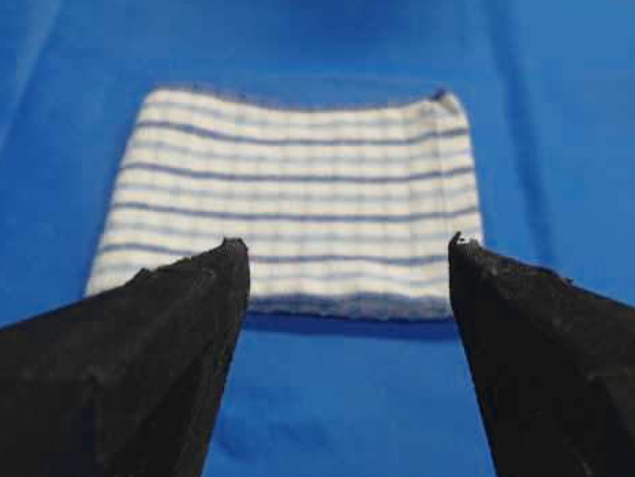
> For this photo, is the spot at 361,338 or the spot at 97,373 closer to the camera?
the spot at 97,373
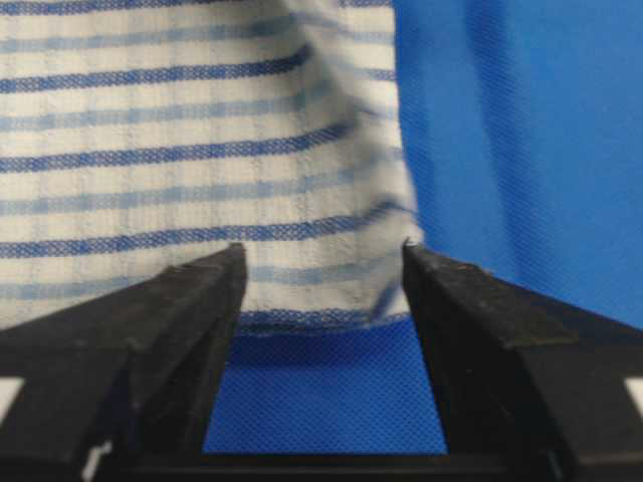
> For this photo, is the spot at 382,297 or the spot at 486,427 closer to the camera?
the spot at 486,427
